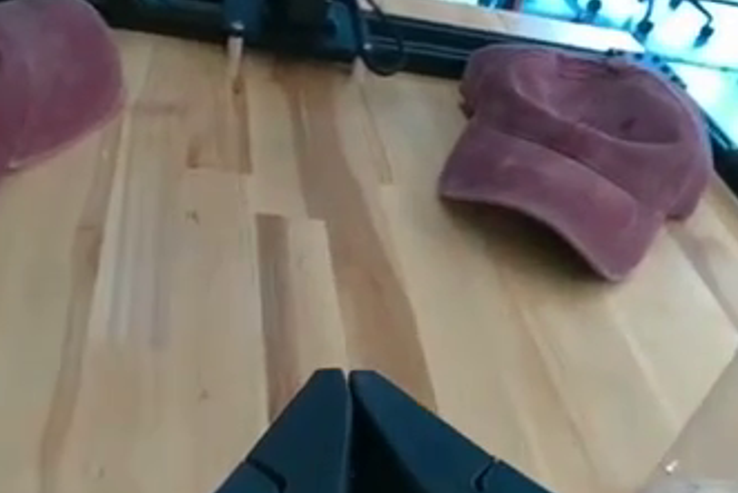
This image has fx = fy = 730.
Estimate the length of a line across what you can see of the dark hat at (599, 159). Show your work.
Real span ≈ 19.7 cm
Endpoints: (462, 90), (695, 207)
Apparent span = sqrt((695 - 462)^2 + (207 - 90)^2) = 261 px
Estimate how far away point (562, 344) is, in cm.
42.1
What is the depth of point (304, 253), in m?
0.43
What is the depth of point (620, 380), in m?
0.41
